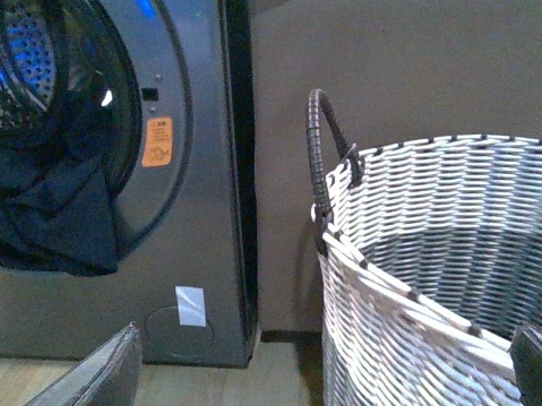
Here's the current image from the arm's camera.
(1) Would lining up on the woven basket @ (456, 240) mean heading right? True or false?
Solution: true
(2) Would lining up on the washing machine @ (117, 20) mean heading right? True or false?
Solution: false
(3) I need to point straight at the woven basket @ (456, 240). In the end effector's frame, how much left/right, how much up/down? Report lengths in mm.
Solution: right: 181 mm, then down: 178 mm
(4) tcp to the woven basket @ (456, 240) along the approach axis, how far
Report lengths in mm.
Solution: 342 mm
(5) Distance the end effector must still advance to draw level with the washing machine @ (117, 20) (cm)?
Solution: 36 cm
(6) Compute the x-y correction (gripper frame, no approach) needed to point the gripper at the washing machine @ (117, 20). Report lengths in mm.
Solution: left: 153 mm, then up: 36 mm
